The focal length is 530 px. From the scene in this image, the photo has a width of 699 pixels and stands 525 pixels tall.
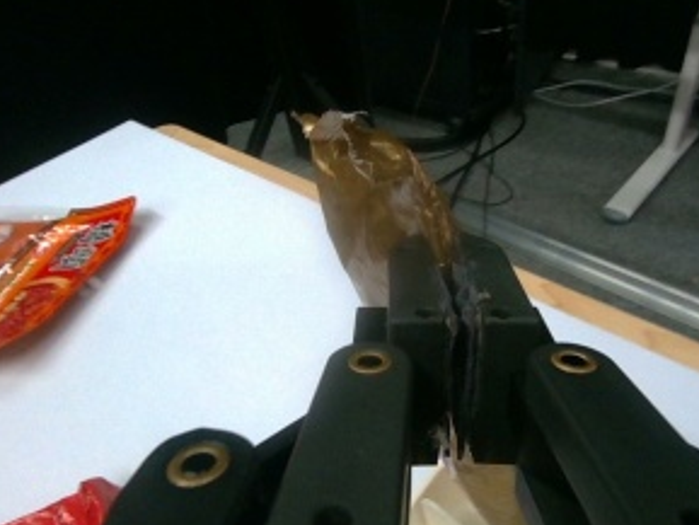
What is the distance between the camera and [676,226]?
1286 millimetres

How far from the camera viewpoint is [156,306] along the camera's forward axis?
16.64 inches

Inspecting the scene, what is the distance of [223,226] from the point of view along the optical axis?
0.488m

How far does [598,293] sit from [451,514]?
1104mm

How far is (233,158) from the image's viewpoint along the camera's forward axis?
60.4 cm

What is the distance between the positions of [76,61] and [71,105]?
0.098 meters

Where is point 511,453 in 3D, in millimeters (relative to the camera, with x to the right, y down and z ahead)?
(26, 30, 82)

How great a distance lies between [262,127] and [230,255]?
4.116 ft

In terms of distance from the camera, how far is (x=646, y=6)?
5.617 feet

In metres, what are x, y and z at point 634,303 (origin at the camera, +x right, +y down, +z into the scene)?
(0.641, 0.093, 1.133)

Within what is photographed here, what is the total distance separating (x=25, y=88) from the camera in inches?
45.98

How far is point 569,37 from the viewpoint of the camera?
1.970 metres

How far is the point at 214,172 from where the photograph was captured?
0.561 metres

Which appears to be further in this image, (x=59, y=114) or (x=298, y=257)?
(x=59, y=114)

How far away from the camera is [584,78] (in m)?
1.913

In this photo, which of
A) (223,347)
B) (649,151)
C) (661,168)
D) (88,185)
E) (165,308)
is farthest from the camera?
(649,151)

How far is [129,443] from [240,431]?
70mm

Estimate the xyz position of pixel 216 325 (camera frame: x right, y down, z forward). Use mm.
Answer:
(-97, 46, 397)

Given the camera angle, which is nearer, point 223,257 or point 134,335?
point 134,335

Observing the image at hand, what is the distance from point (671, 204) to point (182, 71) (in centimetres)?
136.4

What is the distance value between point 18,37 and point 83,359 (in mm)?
1028

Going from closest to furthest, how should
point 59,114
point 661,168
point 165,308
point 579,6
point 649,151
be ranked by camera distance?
point 165,308, point 59,114, point 661,168, point 649,151, point 579,6

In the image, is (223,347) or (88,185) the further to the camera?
(88,185)
